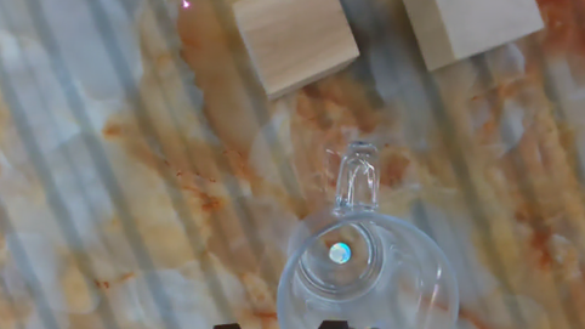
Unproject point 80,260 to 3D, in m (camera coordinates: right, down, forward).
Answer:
(-0.156, 0.070, 0.399)

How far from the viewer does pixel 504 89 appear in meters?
0.408

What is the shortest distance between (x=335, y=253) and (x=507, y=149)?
14.9cm

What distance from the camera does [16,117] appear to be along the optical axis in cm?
39.3

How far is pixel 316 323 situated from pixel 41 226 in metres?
0.214

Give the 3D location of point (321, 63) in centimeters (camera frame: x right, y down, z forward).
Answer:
(1.7, -6.2, 34.1)

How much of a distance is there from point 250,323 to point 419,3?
25.6cm

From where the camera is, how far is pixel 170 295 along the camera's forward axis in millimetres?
403

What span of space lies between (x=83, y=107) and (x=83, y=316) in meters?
0.153

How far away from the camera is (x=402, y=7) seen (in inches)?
15.85

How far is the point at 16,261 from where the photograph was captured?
1.301 feet

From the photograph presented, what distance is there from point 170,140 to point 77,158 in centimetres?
6.8

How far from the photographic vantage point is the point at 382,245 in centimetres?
40.9

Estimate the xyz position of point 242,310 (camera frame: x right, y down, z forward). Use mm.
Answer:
(-38, 109, 406)

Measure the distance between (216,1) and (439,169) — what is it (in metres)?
0.203

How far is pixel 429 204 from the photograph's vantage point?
1.342 ft

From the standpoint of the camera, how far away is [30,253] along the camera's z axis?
39.7cm

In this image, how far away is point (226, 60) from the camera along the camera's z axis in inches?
15.68
